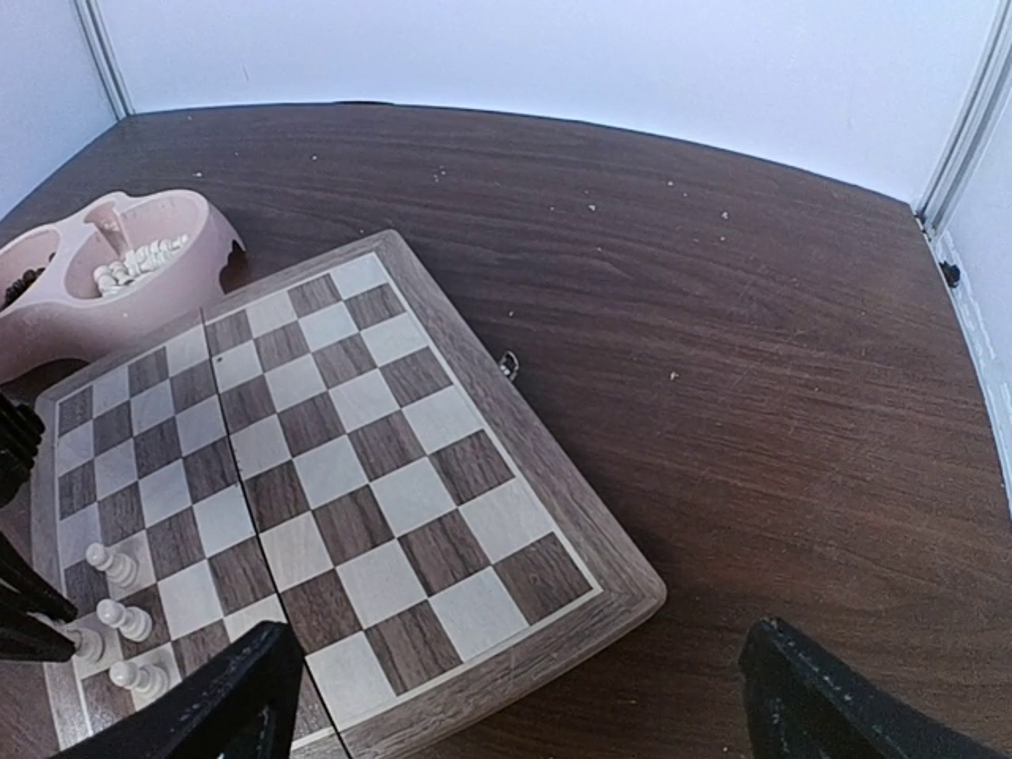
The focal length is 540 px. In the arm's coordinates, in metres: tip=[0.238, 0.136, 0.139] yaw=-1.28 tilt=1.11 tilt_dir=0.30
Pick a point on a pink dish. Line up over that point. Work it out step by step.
Pink dish: at (64, 301)
Where the gripper would land: (528, 710)
Error right in the image ≈ -0.324 m
Error up in the image ≈ 0.210 m
Image right, in the arm's axes = (cos(yaw), sin(yaw)) = (cos(-1.28), sin(-1.28)) = (0.287, -0.958)
Image up, in the arm's axes = (-sin(yaw), cos(yaw)) = (0.958, 0.287)
Move = error right × image right + error up × image up = -0.324 × (0.287, -0.958) + 0.210 × (0.958, 0.287) = (0.108, 0.371) m
Goal = tip + move = (0.238, 0.136) + (0.108, 0.371) = (0.346, 0.507) m
Length of the move = √(0.108² + 0.371²) = 0.386 m
Lined up to begin with (within 0.02 m)? 0.386 ≥ 0.02, so no
